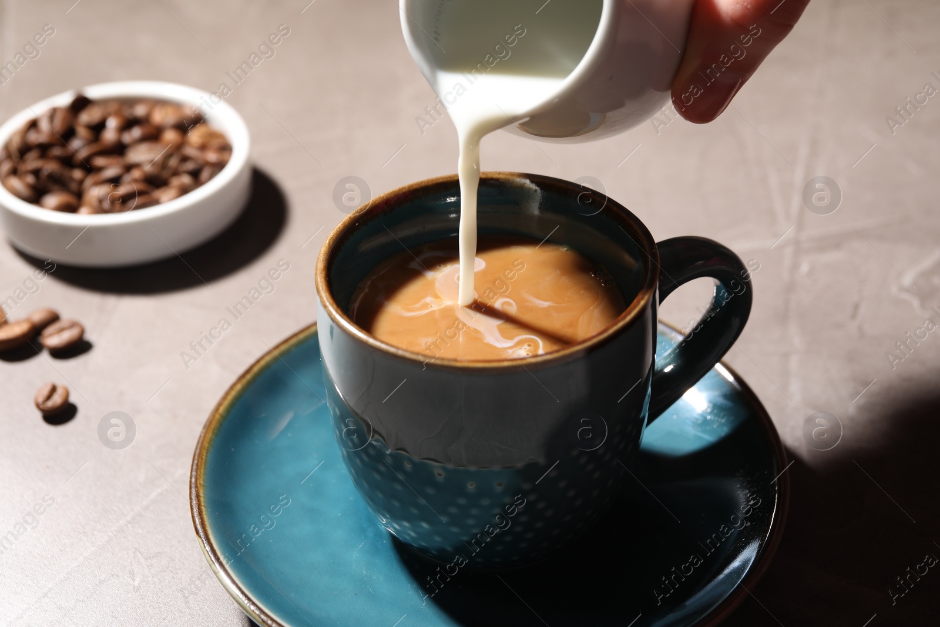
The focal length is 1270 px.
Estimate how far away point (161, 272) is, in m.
0.471
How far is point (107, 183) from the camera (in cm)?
48.7
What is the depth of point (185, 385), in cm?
41.3
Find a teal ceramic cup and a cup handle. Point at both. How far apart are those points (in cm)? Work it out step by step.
Teal ceramic cup: pixel (512, 410), depth: about 28.5 cm
Cup handle: pixel (711, 324), depth: about 32.6 cm
Offset in the image plane: about 5.6 cm
Depth offset = 32.6 - 28.5 = 4.1 cm
Total distance = sqrt(offset in the image plane^2 + depth offset^2) = sqrt(5.6^2 + 4.1^2) = 6.9 cm
